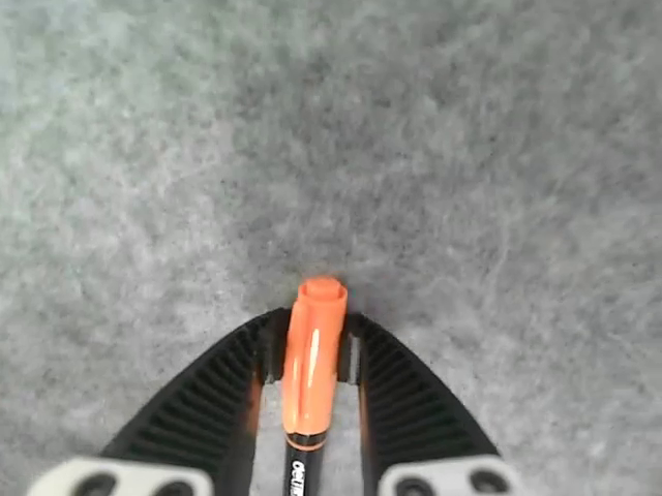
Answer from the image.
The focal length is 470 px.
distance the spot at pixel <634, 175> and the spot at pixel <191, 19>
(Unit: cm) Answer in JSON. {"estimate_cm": 11.0}
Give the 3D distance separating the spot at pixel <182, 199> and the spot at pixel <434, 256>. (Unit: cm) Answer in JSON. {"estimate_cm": 6.6}
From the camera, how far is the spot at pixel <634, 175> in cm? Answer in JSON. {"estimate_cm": 11.1}
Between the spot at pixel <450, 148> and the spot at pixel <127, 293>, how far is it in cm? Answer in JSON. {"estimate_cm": 9.4}
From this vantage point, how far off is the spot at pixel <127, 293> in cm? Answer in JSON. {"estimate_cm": 12.8}
